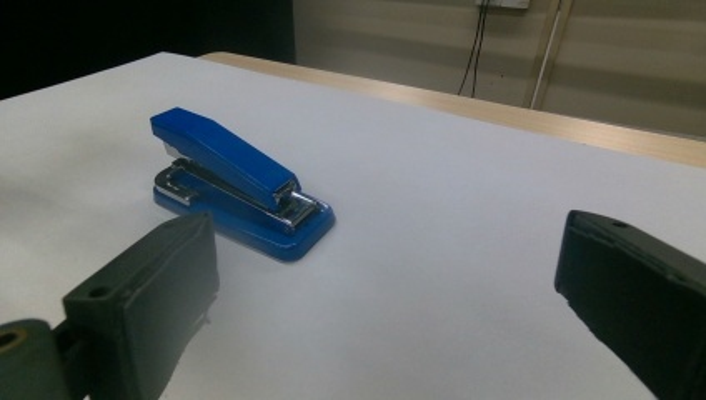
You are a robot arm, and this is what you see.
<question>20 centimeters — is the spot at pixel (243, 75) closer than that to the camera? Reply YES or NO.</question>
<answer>NO</answer>
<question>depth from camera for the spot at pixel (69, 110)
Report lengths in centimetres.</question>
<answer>~39.9 centimeters</answer>
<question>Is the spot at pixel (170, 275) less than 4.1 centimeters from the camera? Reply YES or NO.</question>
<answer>NO</answer>
